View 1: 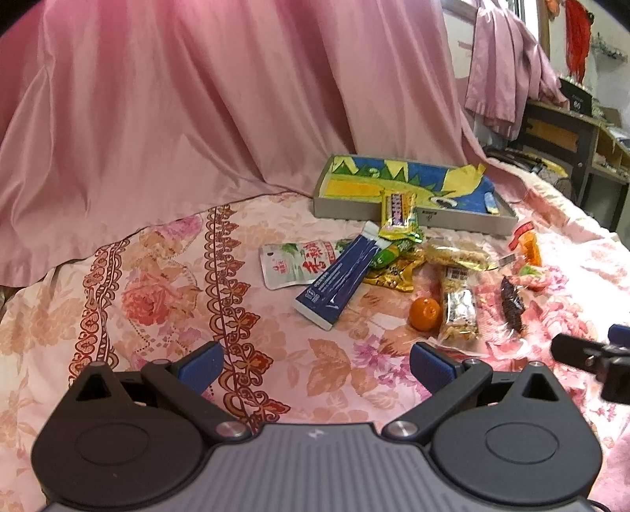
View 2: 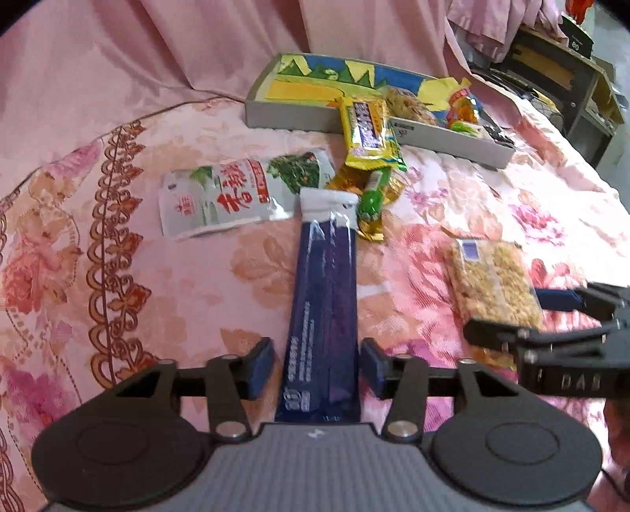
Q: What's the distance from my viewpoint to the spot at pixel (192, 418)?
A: 0.132m
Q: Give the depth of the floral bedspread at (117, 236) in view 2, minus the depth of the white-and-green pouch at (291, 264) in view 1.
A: -0.146m
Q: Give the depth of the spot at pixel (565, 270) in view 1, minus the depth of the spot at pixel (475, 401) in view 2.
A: 0.294m
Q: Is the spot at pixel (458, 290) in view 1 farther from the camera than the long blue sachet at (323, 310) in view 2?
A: yes
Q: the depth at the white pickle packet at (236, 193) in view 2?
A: 0.214m
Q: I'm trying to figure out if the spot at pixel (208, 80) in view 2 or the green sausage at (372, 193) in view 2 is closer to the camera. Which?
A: the green sausage at (372, 193) in view 2
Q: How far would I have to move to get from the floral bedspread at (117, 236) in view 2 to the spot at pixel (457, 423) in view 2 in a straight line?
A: 0.242m
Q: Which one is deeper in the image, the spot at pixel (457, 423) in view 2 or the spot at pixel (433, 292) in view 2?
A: the spot at pixel (433, 292) in view 2
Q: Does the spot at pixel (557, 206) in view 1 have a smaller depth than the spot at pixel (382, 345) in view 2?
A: no
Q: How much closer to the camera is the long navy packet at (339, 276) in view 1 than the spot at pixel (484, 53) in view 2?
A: 0.287m
